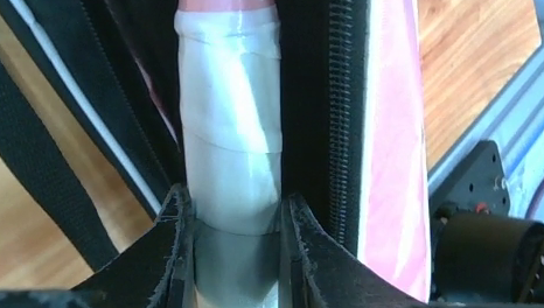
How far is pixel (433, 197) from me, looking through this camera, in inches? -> about 13.8 in
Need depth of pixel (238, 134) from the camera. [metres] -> about 0.122 m
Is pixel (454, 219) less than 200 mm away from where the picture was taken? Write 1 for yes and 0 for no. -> 0
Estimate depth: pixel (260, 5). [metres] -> about 0.115 m
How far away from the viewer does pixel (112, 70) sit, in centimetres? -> about 17.8 cm
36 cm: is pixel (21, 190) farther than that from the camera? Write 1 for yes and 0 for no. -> 0
